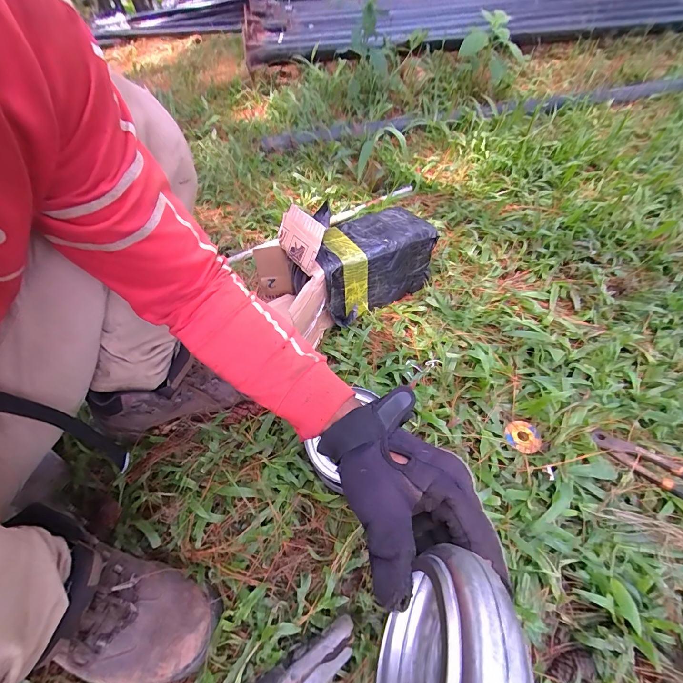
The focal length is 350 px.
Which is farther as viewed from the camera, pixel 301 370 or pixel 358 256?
pixel 358 256

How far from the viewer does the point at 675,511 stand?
443 millimetres

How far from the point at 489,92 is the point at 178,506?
1.897 metres

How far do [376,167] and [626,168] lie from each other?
679mm

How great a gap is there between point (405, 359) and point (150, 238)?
44.3cm

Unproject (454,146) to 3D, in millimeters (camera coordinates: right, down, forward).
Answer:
(365, -630, 1135)

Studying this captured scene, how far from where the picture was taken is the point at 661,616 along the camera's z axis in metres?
0.376

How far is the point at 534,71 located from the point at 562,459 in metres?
2.030

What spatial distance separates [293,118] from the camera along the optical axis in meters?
1.470

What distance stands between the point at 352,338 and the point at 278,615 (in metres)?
0.424

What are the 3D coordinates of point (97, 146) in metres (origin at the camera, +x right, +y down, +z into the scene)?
(-0.160, -0.128, 0.230)

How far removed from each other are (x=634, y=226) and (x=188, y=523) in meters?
1.071

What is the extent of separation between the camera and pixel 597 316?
2.178 ft

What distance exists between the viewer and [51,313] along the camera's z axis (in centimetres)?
34.7

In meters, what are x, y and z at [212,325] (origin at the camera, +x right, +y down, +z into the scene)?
(-0.128, -0.016, 0.347)

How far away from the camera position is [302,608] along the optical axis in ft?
1.321

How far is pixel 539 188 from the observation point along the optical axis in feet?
3.108

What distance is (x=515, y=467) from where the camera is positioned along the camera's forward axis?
1.607 feet

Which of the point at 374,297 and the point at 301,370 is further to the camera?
the point at 374,297

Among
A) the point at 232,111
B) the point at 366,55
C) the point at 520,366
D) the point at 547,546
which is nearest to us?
the point at 547,546

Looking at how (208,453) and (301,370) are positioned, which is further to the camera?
(208,453)

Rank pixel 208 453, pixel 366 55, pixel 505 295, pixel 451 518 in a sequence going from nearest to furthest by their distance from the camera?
pixel 451 518, pixel 208 453, pixel 505 295, pixel 366 55

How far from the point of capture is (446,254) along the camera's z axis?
31.22 inches
